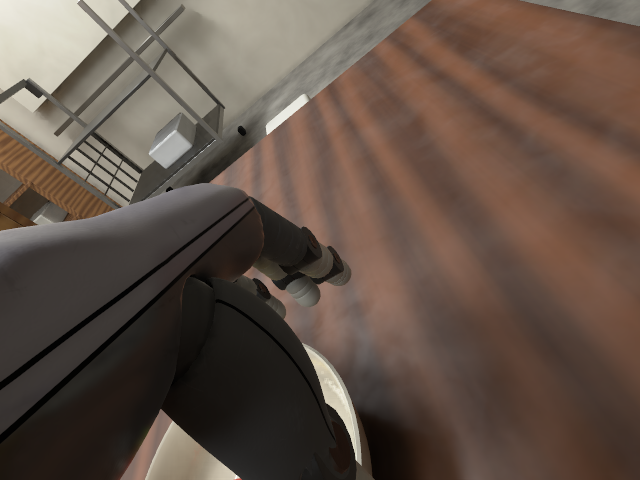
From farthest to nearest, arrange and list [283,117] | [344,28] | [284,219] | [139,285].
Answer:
[344,28]
[283,117]
[284,219]
[139,285]

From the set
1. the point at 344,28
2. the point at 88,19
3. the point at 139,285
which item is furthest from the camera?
the point at 344,28

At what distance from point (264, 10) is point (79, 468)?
392.5 centimetres

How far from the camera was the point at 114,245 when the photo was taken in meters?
0.064

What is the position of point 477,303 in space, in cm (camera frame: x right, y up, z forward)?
(8.9, -3.6, 22.1)

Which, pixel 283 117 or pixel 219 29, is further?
pixel 219 29

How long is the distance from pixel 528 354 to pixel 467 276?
0.191 ft

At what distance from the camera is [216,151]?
3.651m

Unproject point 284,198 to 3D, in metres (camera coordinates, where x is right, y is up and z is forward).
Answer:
(-0.040, 0.046, 0.436)

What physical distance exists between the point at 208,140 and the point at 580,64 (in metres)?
2.770

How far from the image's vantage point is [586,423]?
6.31 inches

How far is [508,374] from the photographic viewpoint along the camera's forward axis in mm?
189

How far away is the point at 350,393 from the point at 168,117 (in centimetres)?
406.0

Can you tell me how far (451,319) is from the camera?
8.84 inches

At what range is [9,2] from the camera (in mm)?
2955

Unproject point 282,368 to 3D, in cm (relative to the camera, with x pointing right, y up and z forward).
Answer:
(-0.8, -2.6, 7.9)

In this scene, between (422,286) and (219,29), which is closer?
(422,286)

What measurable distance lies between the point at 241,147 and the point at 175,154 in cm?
56.3

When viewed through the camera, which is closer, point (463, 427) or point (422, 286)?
point (463, 427)

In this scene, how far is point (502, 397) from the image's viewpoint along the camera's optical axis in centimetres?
18.5

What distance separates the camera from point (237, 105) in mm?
3832

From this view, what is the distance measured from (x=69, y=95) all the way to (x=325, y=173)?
13.273ft

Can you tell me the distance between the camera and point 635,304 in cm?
17.5
